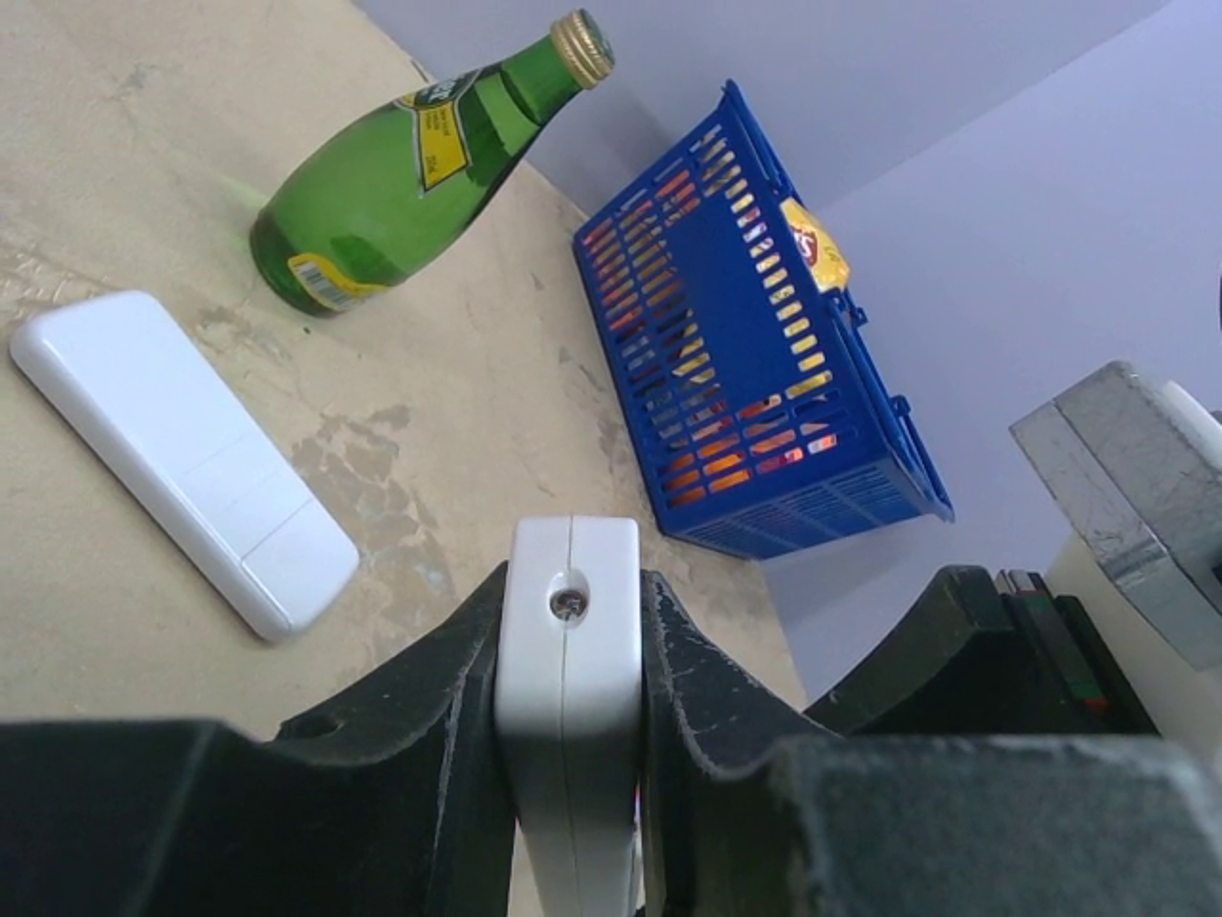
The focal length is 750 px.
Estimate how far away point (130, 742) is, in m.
0.033
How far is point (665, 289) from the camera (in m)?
0.665
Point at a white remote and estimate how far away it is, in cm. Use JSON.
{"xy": [111, 362], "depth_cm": 24.6}
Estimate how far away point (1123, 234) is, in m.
0.748
